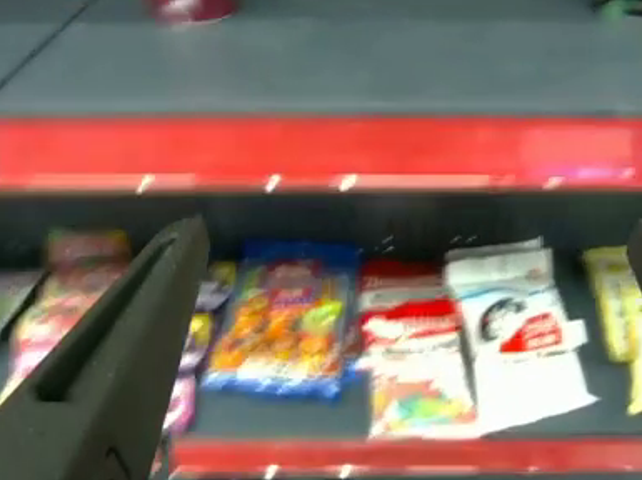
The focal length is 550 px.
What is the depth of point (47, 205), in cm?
76.1
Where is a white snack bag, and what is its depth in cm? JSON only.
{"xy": [524, 337], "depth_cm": 65.9}
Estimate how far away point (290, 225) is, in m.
0.77
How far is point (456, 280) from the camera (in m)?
0.70
